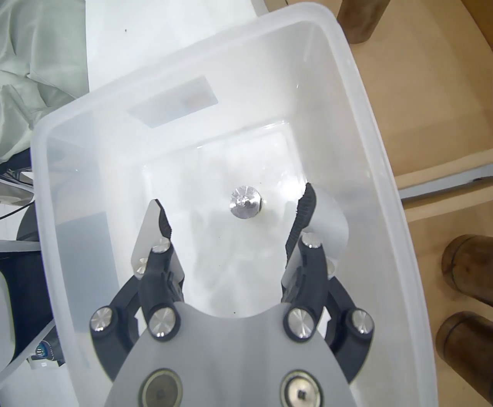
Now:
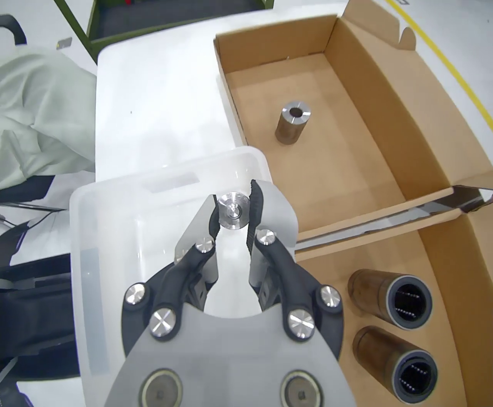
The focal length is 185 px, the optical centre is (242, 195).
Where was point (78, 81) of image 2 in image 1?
[66, 10]
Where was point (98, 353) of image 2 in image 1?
hidden
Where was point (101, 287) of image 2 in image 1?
[98, 256]
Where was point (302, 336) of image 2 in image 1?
on the gripper
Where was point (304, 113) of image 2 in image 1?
out of view
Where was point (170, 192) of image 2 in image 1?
[177, 125]
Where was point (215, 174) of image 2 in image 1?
[241, 84]
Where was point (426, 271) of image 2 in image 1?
out of view
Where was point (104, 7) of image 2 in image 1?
out of view
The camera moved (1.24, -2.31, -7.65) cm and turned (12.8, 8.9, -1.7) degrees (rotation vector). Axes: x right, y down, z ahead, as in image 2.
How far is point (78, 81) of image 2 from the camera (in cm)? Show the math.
In image 1: (66, 10)
Lens distortion: too large to triangulate
Depth by eye ~ 35.0 cm
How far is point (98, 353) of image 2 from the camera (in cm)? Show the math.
In image 1: hidden, so can't triangulate
Depth by eye ~ 15.3 cm
